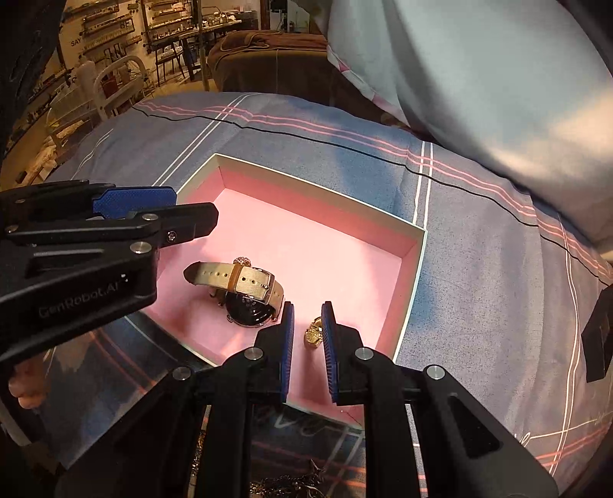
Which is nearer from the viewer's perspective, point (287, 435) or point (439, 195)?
point (287, 435)

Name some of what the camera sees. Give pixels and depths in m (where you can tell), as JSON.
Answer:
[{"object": "small black box", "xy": [598, 337]}, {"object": "watch", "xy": [253, 287], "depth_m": 0.134}]

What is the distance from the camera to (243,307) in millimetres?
173

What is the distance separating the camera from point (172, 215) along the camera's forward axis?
0.10 m

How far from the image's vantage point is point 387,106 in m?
0.39

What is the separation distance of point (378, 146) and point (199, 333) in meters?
0.29

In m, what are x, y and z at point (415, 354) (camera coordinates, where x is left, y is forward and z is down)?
(-0.092, 0.168, 0.090)

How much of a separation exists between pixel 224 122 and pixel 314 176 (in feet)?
0.61

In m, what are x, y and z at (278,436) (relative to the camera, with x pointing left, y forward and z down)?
(0.020, 0.133, 0.141)

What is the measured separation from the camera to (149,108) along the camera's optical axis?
361 mm

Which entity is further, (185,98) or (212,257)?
(185,98)

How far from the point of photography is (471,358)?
159mm

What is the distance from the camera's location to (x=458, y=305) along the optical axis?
0.18 m

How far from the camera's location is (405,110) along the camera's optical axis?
378 millimetres

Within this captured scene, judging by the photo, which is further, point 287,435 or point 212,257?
point 212,257

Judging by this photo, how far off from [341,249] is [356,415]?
139mm

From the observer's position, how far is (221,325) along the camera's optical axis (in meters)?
0.17

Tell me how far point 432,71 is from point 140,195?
386 mm
